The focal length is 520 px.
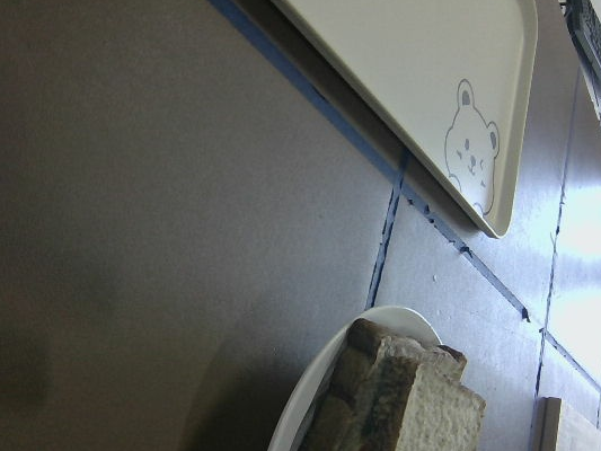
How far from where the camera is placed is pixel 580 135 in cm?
74.8

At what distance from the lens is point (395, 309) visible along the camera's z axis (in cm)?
28.5

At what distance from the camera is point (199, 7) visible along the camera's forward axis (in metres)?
0.22

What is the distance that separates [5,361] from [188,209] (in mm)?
88

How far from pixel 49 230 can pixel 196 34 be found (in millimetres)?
103

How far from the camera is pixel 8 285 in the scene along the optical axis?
0.16 meters

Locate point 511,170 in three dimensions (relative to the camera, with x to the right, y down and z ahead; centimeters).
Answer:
(19.9, -5.2, 50.1)

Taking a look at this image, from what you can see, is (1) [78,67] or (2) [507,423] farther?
(2) [507,423]

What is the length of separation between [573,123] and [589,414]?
46.0 centimetres

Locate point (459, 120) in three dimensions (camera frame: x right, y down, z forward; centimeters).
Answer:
(12.7, -8.4, 42.4)

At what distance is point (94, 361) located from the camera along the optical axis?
186 mm

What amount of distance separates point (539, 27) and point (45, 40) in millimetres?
570

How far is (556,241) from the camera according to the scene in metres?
0.66

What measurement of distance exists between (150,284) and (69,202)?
4.5cm

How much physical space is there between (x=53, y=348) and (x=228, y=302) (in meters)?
0.08

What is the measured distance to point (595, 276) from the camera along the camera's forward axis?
84.6 centimetres

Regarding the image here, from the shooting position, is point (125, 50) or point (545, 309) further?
point (545, 309)

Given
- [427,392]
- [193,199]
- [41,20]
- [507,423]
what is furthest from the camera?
[507,423]

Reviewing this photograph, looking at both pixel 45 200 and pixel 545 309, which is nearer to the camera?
pixel 45 200

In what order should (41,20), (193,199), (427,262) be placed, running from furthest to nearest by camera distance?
(427,262), (193,199), (41,20)

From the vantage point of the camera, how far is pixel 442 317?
409 millimetres

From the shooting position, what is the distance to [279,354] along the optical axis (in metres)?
0.26

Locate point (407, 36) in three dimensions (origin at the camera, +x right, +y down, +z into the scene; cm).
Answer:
(7.2, -12.7, 35.9)
